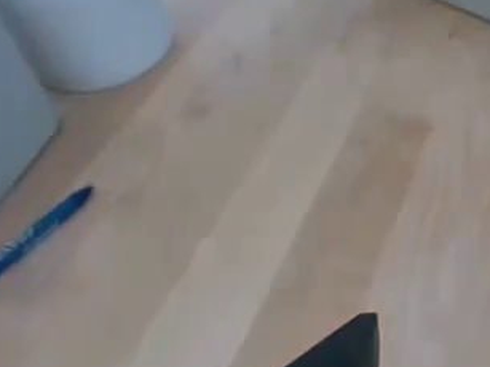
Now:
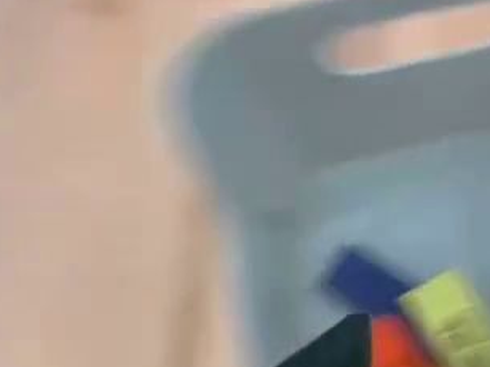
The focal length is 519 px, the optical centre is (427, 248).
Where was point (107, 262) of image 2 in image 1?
out of view
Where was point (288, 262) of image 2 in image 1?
out of view
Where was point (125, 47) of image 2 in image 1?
out of view
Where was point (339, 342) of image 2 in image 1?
on the gripper
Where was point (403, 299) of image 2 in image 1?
out of view
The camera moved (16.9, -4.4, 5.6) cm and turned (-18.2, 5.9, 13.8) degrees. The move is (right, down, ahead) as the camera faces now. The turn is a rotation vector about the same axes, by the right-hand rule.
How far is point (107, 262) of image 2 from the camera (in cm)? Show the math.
In image 1: out of view, so can't triangulate
Estimated depth ≈ 18.8 cm
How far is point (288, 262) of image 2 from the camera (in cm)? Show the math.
In image 1: out of view, so can't triangulate
Estimated depth ≈ 18.7 cm
